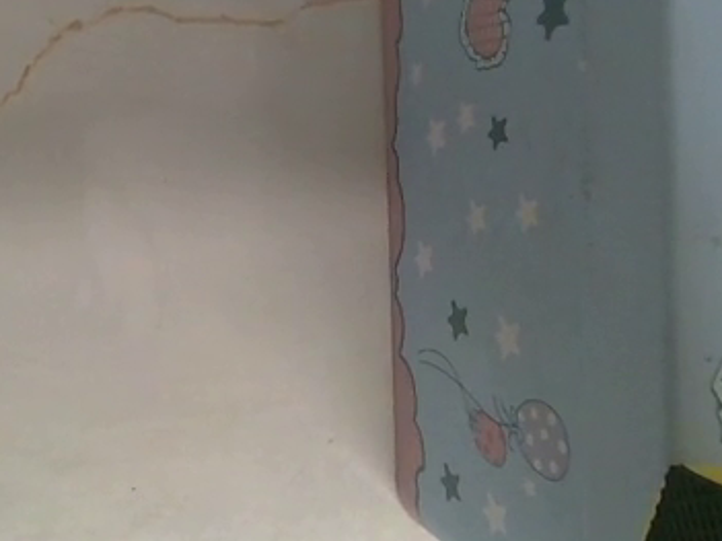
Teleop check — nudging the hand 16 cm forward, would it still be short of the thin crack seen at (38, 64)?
No.
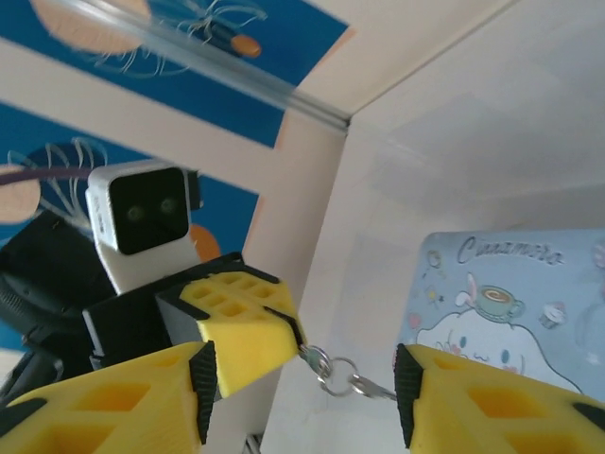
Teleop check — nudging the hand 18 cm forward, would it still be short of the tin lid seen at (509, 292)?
No.
